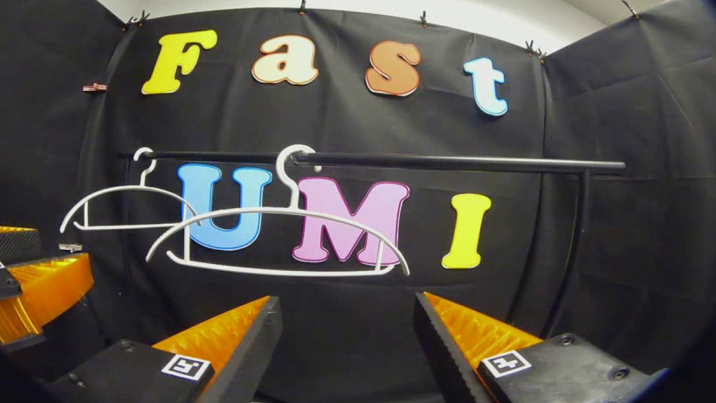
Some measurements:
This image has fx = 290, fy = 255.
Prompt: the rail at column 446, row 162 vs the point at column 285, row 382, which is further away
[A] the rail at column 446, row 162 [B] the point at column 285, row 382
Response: B

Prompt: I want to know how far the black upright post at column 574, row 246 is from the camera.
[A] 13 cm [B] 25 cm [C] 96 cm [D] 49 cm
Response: B

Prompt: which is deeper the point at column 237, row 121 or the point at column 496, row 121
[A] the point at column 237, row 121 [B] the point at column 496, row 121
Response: B

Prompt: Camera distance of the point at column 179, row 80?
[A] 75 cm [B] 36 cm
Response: A

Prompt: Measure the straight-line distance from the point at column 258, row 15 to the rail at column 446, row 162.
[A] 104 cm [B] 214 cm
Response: A

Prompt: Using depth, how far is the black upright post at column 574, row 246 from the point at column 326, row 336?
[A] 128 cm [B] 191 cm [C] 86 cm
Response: C

